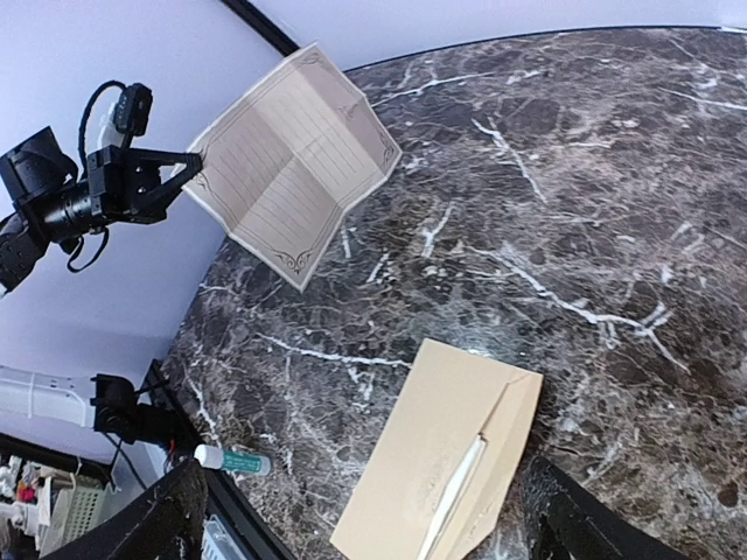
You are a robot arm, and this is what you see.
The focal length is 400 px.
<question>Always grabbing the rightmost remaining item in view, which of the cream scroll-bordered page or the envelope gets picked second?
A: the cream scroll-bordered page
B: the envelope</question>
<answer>A</answer>
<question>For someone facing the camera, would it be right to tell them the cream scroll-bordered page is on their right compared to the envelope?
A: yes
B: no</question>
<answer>A</answer>
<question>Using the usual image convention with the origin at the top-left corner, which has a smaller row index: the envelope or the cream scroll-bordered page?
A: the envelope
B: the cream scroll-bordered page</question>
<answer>B</answer>
